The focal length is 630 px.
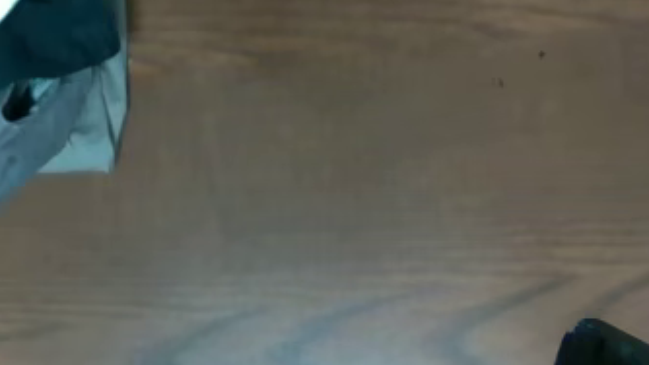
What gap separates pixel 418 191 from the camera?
0.471 metres

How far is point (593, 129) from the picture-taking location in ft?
1.582

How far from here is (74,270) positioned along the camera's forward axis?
0.452 metres

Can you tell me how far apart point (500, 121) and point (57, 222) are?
0.337 metres

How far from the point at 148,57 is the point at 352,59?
0.512 ft

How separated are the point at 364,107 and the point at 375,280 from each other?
126 millimetres

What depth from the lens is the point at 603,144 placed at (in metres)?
0.482

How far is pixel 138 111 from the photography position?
46.5cm

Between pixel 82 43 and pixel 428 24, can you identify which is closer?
pixel 82 43

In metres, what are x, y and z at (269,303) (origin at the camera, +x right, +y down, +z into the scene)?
(-0.041, 0.086, 0.458)

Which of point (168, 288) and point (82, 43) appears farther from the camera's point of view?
point (168, 288)

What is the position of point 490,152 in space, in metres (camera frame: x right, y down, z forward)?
(0.120, -0.023, 0.477)

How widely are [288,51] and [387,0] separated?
8.6 centimetres

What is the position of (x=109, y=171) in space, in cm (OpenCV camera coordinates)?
(-16.1, -0.8, 45.9)

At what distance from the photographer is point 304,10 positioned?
1.573ft

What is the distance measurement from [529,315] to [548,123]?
0.457ft

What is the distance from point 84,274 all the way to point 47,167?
0.083 metres

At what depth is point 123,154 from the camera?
18.18 inches

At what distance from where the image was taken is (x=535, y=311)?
46.8 centimetres

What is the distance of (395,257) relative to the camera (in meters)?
0.466
